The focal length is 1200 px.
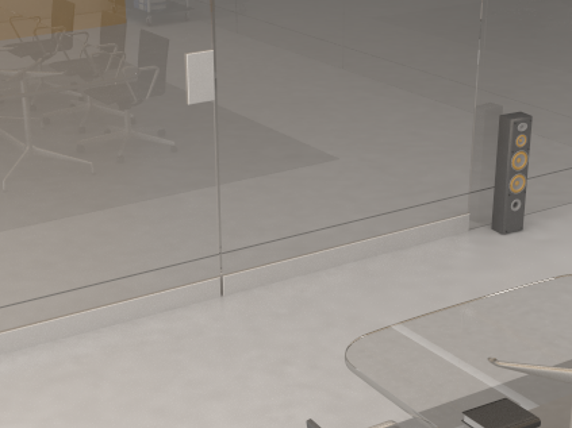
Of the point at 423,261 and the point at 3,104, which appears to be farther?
the point at 423,261

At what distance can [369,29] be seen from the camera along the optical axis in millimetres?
6401

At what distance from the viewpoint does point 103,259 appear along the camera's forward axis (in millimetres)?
5915

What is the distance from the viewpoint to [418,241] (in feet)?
23.1

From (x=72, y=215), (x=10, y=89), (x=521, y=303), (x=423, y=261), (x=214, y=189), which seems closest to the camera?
(x=521, y=303)

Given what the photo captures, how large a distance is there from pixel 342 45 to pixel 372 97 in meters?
0.37

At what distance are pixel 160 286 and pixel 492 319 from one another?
2.22m

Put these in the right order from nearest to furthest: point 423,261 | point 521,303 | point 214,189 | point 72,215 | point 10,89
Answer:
point 521,303
point 10,89
point 72,215
point 214,189
point 423,261

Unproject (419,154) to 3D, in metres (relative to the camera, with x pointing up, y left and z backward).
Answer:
(0.33, -0.75, -6.85)

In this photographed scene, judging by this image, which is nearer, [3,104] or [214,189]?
[3,104]

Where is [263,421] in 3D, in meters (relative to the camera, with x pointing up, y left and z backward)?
(-0.90, 0.10, -5.14)

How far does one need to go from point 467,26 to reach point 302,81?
43.4 inches

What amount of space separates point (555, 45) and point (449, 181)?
1027 millimetres

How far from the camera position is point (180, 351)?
5.77 m

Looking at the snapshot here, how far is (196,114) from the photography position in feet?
19.6

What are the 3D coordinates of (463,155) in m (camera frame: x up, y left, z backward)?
(0.33, -1.02, -7.04)

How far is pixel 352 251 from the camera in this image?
6.78 m

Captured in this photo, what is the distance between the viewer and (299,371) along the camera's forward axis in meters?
5.57

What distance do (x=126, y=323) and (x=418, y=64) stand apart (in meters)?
2.14

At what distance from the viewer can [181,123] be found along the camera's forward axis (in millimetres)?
5938

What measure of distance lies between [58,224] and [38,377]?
0.74 meters

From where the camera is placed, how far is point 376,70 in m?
6.50

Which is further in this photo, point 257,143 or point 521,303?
point 257,143
